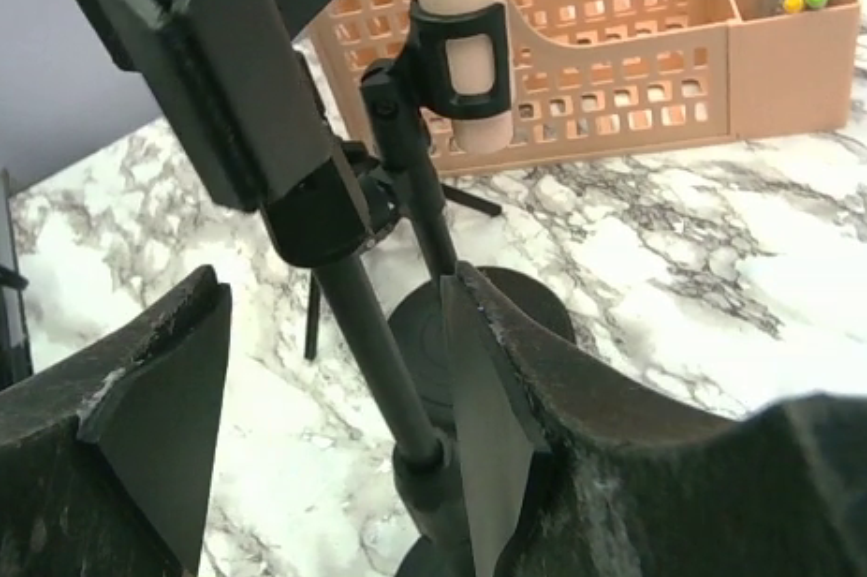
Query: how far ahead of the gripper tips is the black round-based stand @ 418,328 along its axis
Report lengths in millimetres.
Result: About 126 millimetres, forward only.
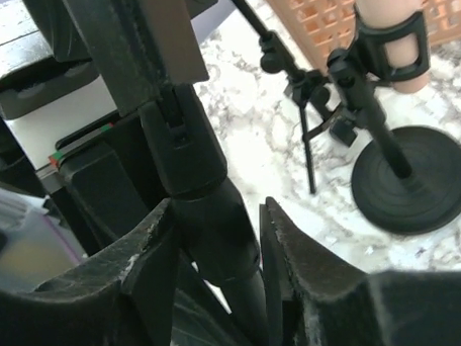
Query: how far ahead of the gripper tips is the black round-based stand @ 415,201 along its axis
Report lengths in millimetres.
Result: About 118 millimetres, forward only.
